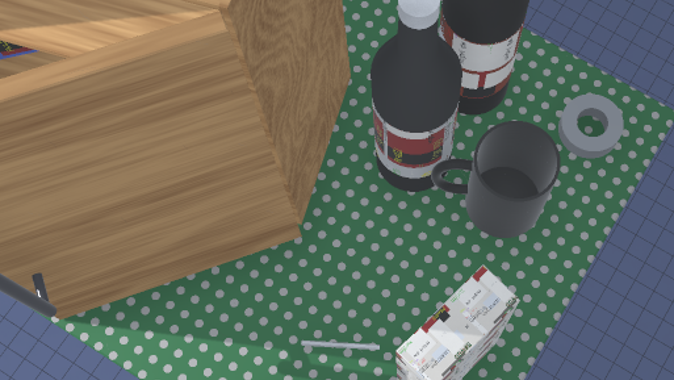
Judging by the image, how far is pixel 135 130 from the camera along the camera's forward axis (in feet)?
1.992

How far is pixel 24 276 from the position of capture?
772 millimetres

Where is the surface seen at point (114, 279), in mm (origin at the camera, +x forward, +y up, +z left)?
(849, -81, 200)

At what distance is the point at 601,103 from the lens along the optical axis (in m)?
0.924

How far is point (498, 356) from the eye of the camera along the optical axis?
86.4cm

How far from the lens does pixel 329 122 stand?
0.923m

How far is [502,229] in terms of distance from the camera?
877 mm

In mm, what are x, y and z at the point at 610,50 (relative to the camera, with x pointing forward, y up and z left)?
(1880, 289, -565)

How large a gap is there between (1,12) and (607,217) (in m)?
0.573

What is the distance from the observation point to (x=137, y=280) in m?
0.872

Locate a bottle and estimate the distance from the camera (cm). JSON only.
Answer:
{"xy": [415, 92], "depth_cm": 73.3}

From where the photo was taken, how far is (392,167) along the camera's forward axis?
0.881 m
